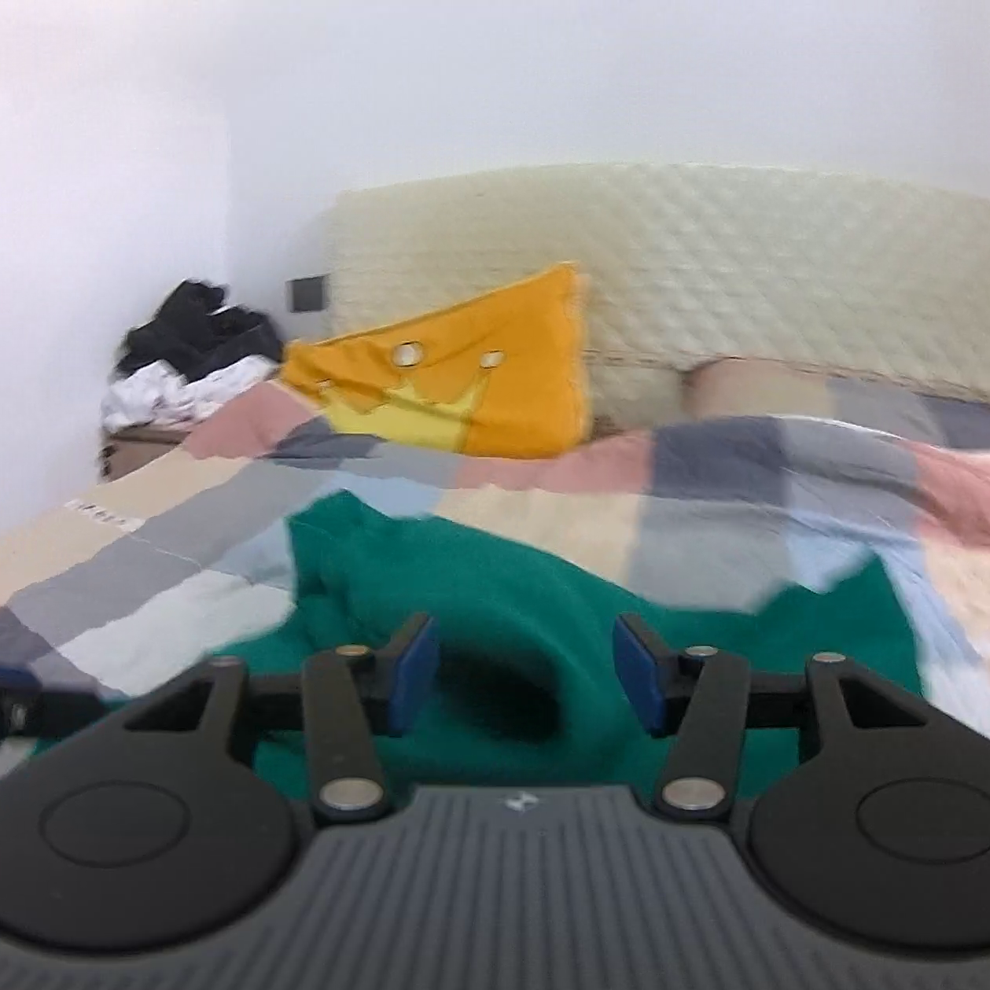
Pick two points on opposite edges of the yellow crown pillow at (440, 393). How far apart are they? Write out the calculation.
Actual span: about 42.6 cm
Opposite edges: (333, 425), (580, 352)
Span in pixels = sqrt((580 - 333)^2 + (425 - 352)^2) = 258 px
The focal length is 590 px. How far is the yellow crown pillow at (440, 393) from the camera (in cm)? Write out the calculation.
Depth = focal length * actual span / span in pixels = 590 * 42.6 / 258 = 97.4 cm
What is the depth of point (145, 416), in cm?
109.0
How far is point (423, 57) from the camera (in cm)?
105.8
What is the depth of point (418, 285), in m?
1.126
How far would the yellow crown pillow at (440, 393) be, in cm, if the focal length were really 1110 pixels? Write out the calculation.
Depth = focal length * actual span / span in pixels = 1110 * 42.6 / 258 = 183.3 cm
